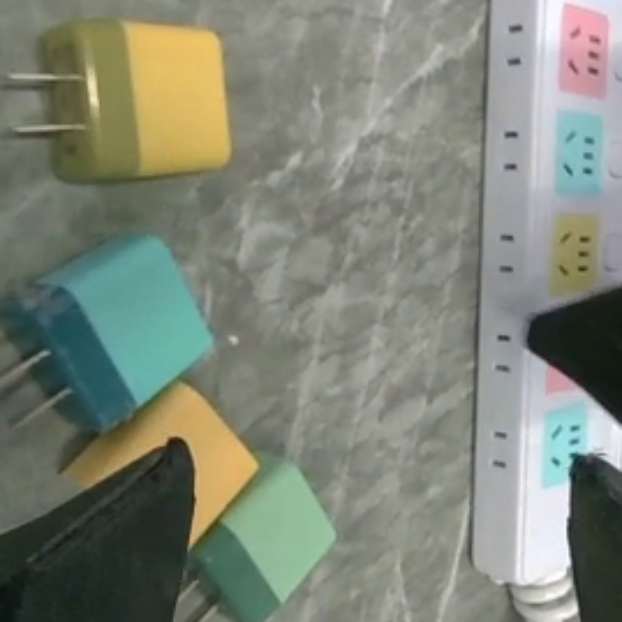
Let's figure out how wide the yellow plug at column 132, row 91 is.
4.8 centimetres
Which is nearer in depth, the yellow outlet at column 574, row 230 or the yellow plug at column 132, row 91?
the yellow plug
